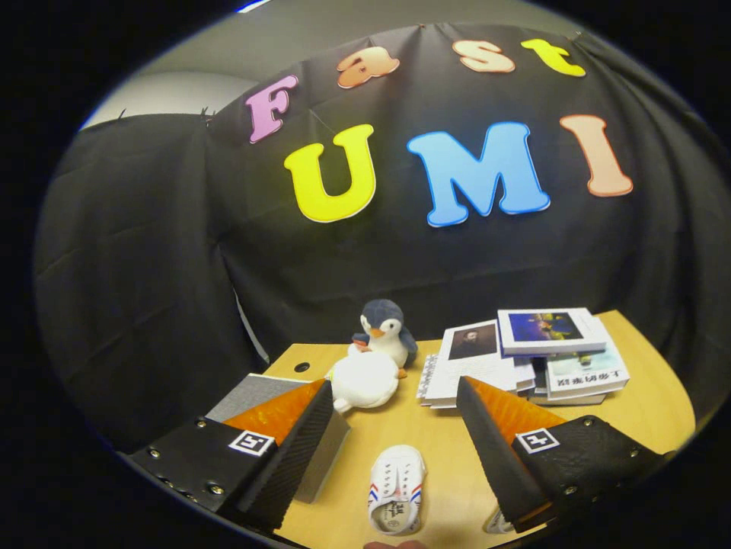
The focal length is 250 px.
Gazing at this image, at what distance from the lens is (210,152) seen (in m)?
0.97

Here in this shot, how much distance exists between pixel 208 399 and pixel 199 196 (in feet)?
3.54

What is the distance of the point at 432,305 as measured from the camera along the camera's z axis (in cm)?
73.5

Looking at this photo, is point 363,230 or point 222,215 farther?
point 222,215

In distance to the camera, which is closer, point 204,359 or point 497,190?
point 497,190

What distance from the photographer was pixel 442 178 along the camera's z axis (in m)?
0.61

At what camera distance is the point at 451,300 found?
2.316 feet

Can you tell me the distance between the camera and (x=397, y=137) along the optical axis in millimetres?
628

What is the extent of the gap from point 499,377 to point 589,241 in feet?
1.68

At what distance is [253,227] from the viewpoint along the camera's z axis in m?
0.95

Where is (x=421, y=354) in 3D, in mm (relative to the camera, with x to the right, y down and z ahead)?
(157, 265, 671)

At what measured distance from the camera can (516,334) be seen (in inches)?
16.44

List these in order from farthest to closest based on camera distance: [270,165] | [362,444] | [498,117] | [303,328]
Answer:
[303,328], [270,165], [498,117], [362,444]

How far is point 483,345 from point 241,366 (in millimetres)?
1092

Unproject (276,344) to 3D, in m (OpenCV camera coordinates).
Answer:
(-0.439, 0.375, 1.107)

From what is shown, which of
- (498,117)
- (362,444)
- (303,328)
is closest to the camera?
(362,444)

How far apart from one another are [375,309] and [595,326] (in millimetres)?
502

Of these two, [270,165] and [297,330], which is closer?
[270,165]

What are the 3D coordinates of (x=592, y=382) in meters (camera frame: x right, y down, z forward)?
(0.376, 0.208, 0.248)

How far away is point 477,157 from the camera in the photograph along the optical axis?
552 mm

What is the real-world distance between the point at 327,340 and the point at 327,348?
8.3 cm

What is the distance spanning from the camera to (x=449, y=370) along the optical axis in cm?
43.8

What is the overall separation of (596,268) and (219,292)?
1.46 meters
